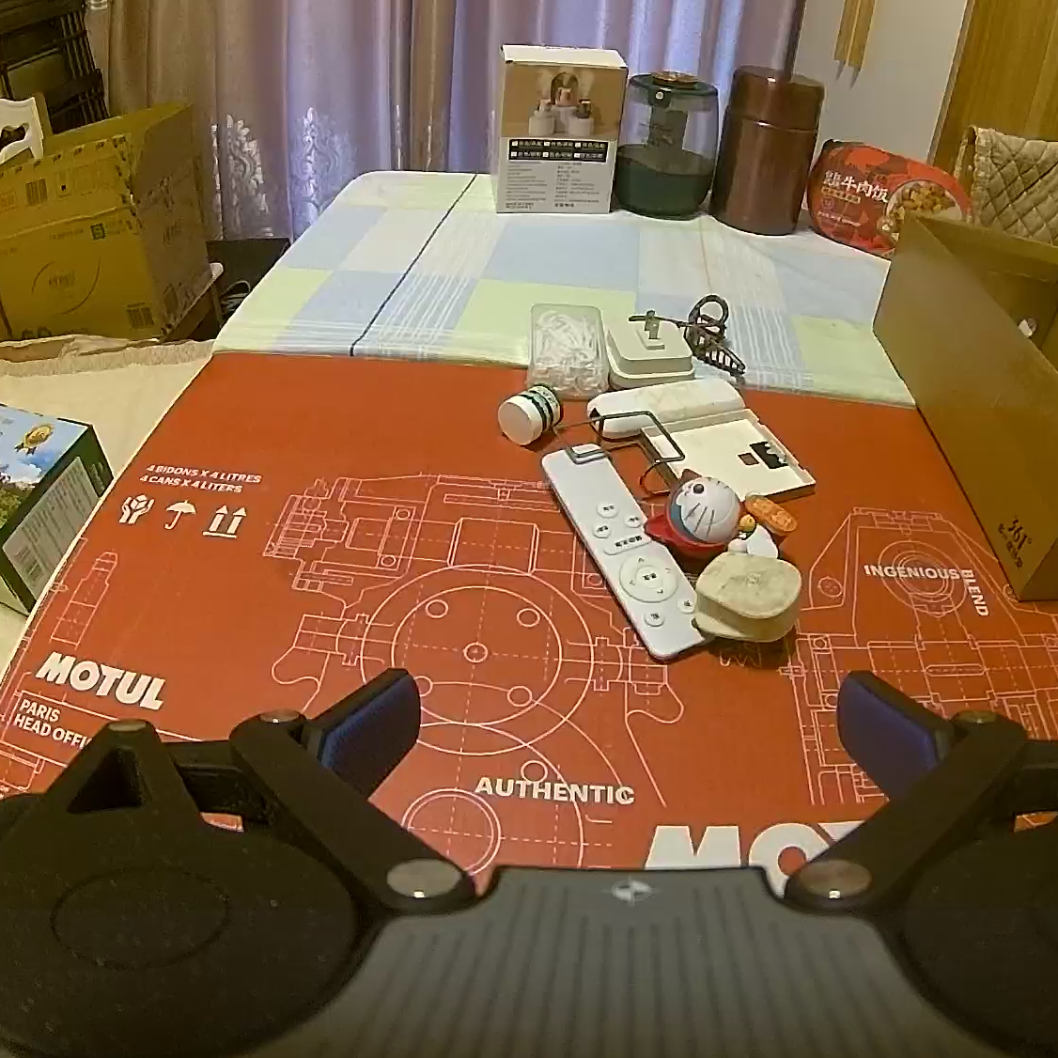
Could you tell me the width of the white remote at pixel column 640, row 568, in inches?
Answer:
approx. 1.3 inches
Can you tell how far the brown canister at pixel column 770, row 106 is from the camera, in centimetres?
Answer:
approx. 67.6 centimetres
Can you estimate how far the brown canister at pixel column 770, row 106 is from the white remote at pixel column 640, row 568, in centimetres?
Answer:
approx. 58.5 centimetres
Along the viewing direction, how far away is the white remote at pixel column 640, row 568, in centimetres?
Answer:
approx. 36.8 centimetres
